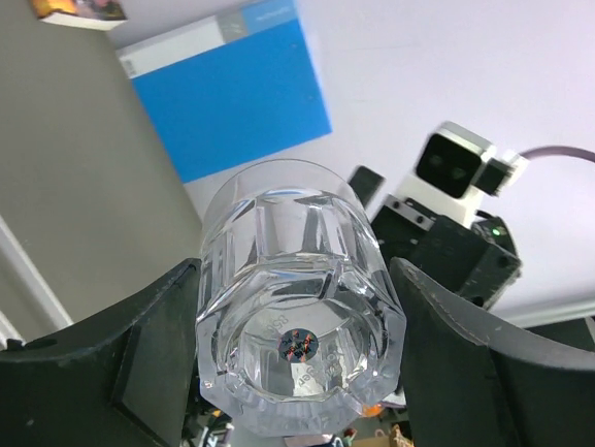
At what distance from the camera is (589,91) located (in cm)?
65.6

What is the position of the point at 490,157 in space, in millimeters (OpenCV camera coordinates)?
(131, -45, 272)

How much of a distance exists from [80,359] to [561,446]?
0.07 m

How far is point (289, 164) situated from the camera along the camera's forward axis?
0.18 m

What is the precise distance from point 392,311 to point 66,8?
610 millimetres

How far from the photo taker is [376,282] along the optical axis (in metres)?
0.12

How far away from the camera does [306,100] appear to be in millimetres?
684

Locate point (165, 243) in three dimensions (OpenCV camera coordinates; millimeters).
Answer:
(-211, 31, 641)

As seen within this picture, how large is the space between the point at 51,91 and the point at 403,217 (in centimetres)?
46.1

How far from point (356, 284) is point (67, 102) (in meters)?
0.54

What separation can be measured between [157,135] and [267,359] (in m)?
0.65

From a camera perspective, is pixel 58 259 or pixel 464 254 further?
pixel 58 259

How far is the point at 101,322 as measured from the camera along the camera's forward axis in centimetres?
8.7

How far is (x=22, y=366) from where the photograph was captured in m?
0.05

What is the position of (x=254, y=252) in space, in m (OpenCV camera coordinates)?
(-0.014, 0.009, 0.127)

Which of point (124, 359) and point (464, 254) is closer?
point (124, 359)

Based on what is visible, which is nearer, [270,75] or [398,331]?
[398,331]

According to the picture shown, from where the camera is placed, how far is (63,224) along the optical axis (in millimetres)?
457

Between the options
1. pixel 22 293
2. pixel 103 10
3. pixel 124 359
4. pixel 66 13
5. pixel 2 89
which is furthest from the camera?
pixel 103 10

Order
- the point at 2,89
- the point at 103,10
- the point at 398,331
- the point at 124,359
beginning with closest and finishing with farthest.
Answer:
1. the point at 124,359
2. the point at 398,331
3. the point at 2,89
4. the point at 103,10

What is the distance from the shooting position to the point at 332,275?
0.378ft

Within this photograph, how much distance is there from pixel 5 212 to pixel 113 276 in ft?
0.51

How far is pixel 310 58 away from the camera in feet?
2.15
